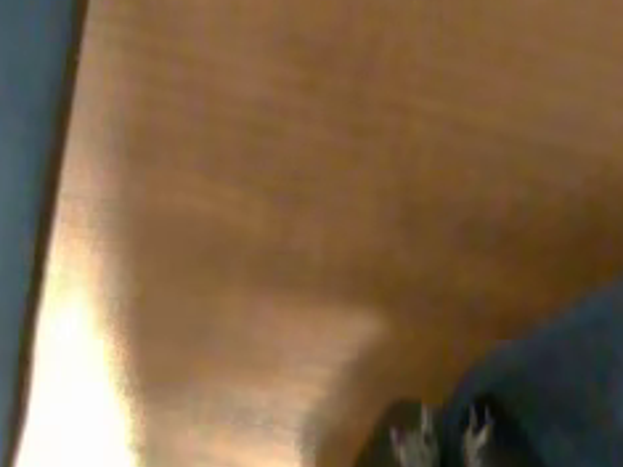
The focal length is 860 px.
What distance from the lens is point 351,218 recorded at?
0.362 feet

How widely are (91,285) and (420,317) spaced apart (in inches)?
1.62

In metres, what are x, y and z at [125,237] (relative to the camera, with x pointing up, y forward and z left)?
(0.000, 0.111, 0.022)

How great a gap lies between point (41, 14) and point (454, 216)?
54 millimetres

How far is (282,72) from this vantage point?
0.107m

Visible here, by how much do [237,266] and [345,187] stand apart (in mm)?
17

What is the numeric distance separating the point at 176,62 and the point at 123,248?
0.024 m

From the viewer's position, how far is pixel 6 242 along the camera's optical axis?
0.106 meters

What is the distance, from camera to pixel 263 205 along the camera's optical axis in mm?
110

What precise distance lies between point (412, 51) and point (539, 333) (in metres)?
0.040

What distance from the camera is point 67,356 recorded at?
11.5cm

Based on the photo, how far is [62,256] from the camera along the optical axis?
0.368 feet

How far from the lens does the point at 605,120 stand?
107mm

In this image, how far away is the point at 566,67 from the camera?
0.347 ft

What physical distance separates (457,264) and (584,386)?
0.023 metres

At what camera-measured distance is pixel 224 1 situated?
10.5cm

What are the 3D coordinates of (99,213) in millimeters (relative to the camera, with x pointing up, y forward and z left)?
(3, 111, 25)

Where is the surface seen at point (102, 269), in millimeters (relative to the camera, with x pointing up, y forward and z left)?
(-4, 112, 25)
